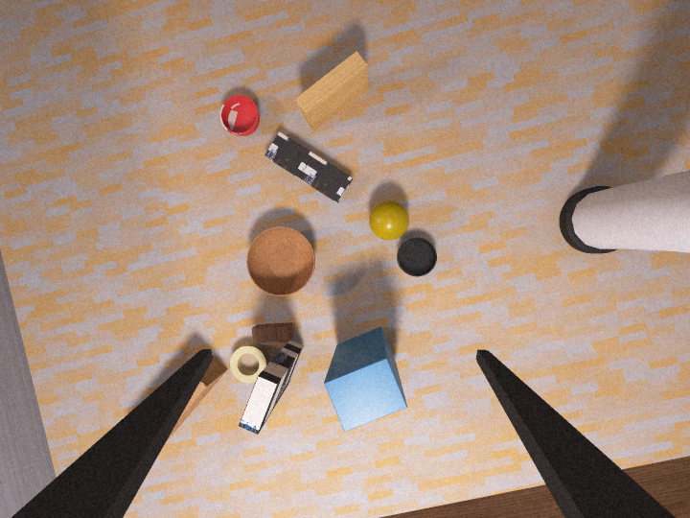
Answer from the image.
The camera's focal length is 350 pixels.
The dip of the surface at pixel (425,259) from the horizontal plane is 0°.
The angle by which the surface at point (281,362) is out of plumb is 0°.
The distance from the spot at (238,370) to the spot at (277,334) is 80mm.
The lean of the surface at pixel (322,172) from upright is 90°.
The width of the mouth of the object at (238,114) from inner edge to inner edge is 50mm.
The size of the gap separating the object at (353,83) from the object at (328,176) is 28mm.
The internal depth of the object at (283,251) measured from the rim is 36mm.
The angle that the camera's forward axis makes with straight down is 4°.
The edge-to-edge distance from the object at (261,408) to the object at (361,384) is 48mm.
